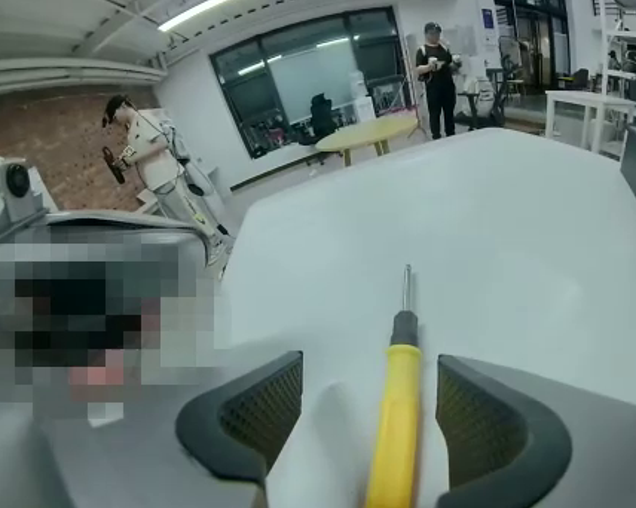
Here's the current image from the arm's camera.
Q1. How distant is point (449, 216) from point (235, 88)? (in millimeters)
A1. 5057

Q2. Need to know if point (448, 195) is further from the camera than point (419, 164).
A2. No.

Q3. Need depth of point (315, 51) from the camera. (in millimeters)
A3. 3438

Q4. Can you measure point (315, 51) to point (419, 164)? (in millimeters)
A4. 4822

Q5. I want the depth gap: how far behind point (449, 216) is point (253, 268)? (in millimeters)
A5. 63

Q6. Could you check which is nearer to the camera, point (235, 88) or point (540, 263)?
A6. point (540, 263)

